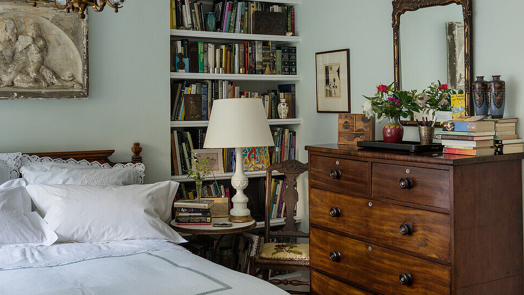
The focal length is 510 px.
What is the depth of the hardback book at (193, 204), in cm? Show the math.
Opposite edges: (174, 203), (213, 203)
True span ~ 26.4 cm
Apparent span = 213 - 174 = 39 px
Distance from the camera = focal length * true span / apparent span = 510 * 26.4 / 39 = 345.2 cm
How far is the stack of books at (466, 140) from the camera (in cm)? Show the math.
Opposite edges: (438, 137), (493, 137)
True span ~ 26.7 cm
Apparent span = 493 - 438 = 55 px
Distance from the camera = focal length * true span / apparent span = 510 * 26.7 / 55 = 247.6 cm
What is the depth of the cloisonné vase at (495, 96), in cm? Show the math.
Opposite edges: (496, 75), (496, 118)
True span ~ 22.1 cm
Apparent span = 118 - 75 = 43 px
Distance from the camera = focal length * true span / apparent span = 510 * 22.1 / 43 = 262.1 cm
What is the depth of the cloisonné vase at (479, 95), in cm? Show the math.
Opposite edges: (479, 76), (480, 115)
True span ~ 20.6 cm
Apparent span = sqrt((480 - 479)**2 + (115 - 76)**2) = 39 px
Distance from the camera = focal length * true span / apparent span = 510 * 20.6 / 39 = 269.4 cm
